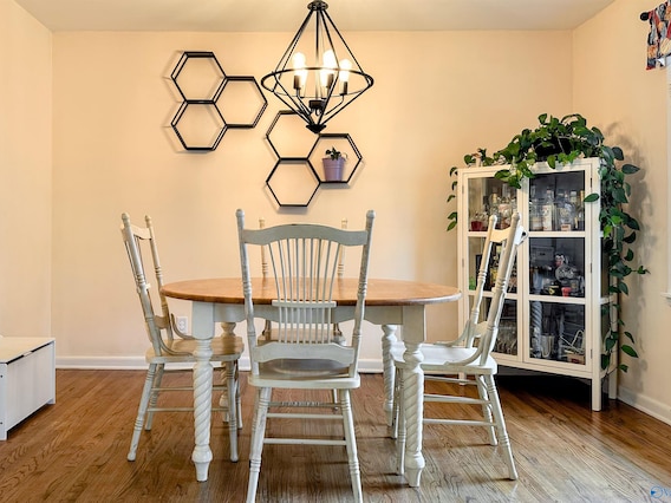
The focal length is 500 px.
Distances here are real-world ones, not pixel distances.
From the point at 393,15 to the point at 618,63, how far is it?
1.41 meters

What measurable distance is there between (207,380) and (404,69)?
2633mm

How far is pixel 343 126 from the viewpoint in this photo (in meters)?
3.54

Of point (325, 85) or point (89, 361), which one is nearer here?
point (325, 85)

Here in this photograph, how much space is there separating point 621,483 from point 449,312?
1732 millimetres

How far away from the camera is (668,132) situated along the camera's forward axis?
2.67m

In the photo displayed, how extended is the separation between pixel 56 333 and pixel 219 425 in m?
1.76

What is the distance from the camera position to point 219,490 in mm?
1841

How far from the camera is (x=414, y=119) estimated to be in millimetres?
3579

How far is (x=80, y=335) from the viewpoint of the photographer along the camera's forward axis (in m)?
3.53

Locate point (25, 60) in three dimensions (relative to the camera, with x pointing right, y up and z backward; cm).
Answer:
(-200, 123, -318)

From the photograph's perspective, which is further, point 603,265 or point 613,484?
point 603,265

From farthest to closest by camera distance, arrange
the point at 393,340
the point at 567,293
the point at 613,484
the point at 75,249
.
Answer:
the point at 75,249, the point at 567,293, the point at 393,340, the point at 613,484

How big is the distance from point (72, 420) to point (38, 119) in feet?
6.70

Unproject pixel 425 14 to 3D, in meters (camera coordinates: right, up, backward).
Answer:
(0.59, 1.56, -3.32)

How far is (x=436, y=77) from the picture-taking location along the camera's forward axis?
3584 millimetres

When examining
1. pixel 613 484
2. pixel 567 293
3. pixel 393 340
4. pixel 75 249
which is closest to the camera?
pixel 613 484

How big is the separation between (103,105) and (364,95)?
185 cm

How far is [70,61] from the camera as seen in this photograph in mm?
3487

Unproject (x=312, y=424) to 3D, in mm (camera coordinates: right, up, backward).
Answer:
(-116, -866, -2505)

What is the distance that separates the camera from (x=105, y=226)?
11.5 feet

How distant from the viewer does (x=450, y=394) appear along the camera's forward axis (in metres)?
3.08
